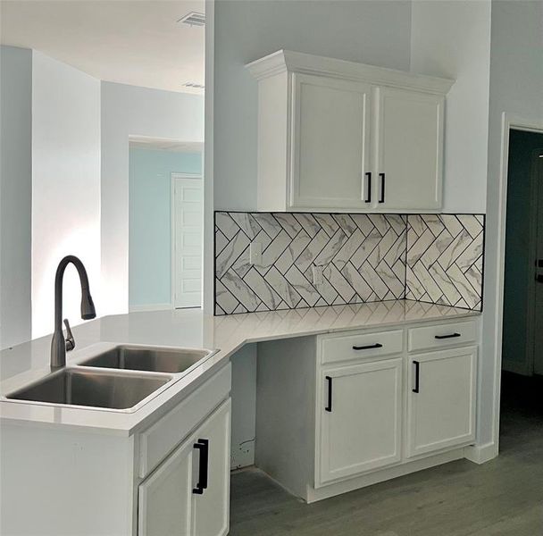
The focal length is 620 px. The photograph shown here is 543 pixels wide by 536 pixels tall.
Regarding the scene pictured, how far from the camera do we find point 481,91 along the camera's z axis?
3.48 metres

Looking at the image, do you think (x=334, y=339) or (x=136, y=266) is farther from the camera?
(x=136, y=266)

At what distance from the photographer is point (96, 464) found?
1.60m

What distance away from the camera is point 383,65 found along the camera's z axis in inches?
150

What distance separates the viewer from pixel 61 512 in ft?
5.36

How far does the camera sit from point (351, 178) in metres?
3.30

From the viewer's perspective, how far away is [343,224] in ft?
12.1

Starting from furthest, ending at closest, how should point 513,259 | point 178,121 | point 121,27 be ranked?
point 178,121 → point 513,259 → point 121,27

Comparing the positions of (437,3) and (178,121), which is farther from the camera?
(178,121)

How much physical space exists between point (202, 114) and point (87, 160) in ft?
4.99

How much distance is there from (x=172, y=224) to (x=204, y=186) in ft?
19.0

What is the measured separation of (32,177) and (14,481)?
14.2ft

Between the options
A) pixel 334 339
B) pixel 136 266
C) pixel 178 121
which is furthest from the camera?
pixel 136 266

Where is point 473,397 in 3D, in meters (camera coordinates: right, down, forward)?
(1.14, 0.73, 3.53)

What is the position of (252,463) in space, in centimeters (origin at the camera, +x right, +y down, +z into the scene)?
(-11, 108, 345)

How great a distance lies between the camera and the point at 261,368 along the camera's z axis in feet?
11.1

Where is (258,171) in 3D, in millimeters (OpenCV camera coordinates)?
(-69, -514, 3344)

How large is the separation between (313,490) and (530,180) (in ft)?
12.0

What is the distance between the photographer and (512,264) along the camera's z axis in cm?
563

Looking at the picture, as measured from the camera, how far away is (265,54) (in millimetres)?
3365

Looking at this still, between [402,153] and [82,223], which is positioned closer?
[402,153]

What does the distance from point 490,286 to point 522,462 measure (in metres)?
1.01

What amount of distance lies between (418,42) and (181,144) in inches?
167
